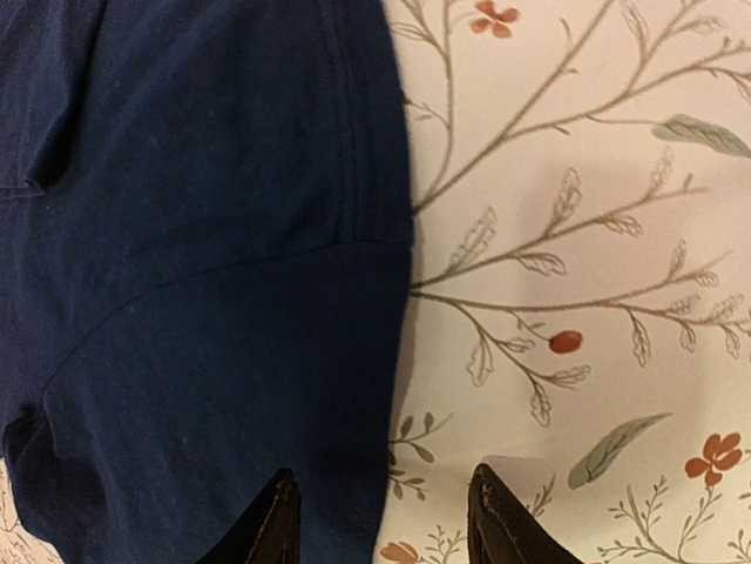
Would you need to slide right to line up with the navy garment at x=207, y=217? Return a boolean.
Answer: false
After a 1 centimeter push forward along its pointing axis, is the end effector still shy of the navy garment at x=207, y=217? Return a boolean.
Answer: true
